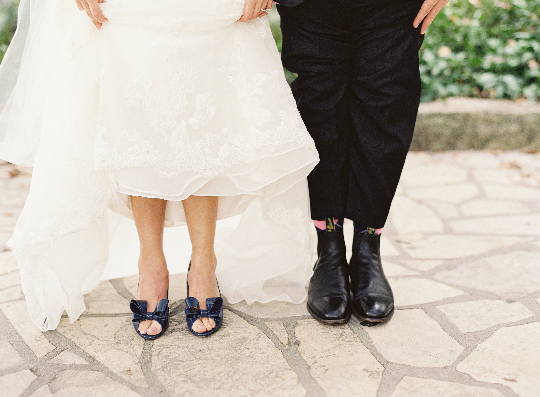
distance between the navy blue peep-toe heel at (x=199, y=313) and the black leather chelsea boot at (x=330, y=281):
0.4 m
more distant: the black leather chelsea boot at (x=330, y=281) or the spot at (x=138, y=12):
The black leather chelsea boot at (x=330, y=281)
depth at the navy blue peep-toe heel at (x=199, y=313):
1.8 m
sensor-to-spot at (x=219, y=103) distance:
1.7 m
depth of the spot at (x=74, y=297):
1.8 m
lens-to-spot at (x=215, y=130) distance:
1.7 m
